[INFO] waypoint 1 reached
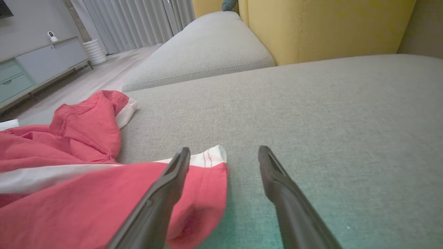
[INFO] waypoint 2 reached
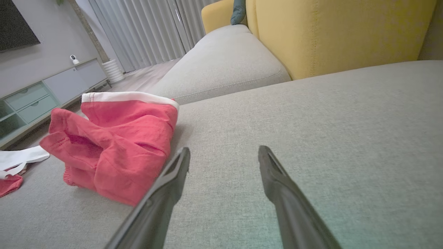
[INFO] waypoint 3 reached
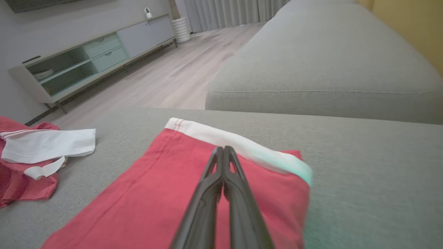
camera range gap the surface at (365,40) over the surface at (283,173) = 13 inches
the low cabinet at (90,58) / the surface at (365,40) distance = 90 inches
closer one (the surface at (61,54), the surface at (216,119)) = The surface at (216,119)
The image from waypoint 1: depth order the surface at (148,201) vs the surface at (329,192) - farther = The surface at (329,192)
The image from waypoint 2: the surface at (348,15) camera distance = 15 inches
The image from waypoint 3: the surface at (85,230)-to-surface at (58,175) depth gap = 6 inches
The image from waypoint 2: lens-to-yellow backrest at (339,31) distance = 16 inches
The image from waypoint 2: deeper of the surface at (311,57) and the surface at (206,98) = The surface at (206,98)
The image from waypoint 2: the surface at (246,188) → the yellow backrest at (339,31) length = 18 inches
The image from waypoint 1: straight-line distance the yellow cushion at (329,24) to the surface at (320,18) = 1 inch
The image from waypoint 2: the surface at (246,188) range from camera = 7 inches
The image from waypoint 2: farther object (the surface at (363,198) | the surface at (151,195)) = The surface at (363,198)
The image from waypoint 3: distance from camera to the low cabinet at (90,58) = 69 inches
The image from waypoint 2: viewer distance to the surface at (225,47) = 36 inches
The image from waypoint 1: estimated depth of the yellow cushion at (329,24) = 16 inches
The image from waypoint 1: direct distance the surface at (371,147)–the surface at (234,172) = 5 inches
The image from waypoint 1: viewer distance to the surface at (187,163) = 4 inches
